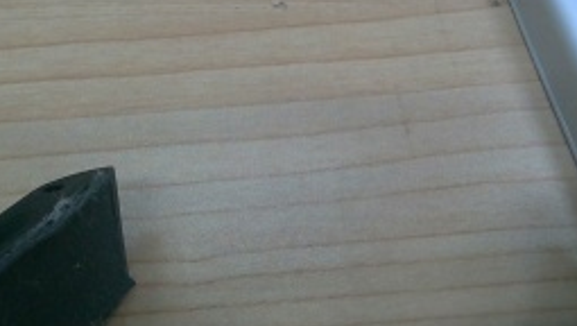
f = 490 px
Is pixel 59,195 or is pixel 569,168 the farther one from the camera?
pixel 569,168
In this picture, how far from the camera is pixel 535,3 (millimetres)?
124 mm
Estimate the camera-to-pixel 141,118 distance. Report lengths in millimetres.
117 mm
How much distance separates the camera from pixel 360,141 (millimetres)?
112 mm
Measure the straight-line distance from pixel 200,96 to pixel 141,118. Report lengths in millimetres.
15 mm
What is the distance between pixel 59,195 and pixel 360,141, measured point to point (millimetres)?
63 mm
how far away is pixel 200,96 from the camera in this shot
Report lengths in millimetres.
119 mm
